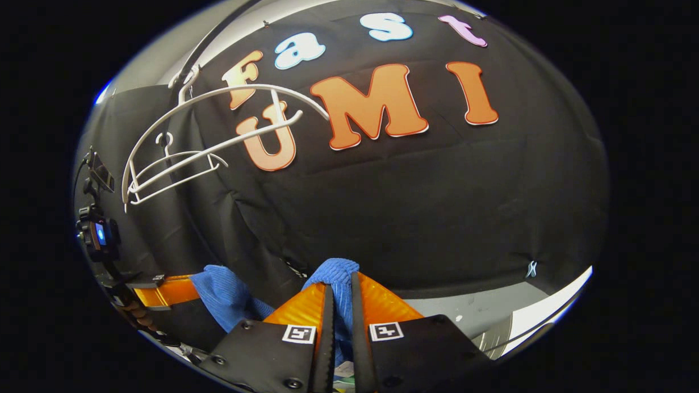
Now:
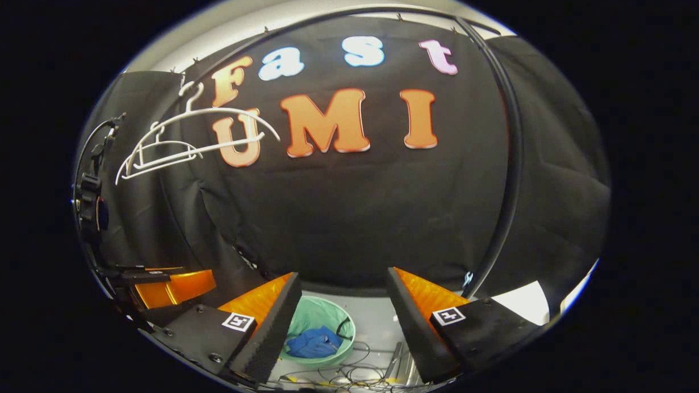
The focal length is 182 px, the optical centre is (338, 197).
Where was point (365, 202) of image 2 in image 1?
[432, 195]
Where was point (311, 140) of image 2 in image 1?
[357, 127]
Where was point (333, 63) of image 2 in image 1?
[359, 41]
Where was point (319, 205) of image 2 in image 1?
[378, 204]
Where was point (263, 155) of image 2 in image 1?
[301, 153]
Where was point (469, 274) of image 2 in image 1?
[533, 263]
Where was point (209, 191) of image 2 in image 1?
[246, 202]
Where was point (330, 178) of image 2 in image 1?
[388, 170]
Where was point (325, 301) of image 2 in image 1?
hidden
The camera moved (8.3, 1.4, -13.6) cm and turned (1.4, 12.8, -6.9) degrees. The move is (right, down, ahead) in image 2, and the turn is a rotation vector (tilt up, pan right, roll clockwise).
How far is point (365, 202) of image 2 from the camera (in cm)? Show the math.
Same point in image 1: (432, 195)
Lens distortion: too large to triangulate
Depth by eye ≈ 82.6 cm
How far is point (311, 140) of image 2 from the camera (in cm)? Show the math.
Same point in image 1: (357, 127)
Lens distortion: too large to triangulate
Depth by eye ≈ 75.2 cm
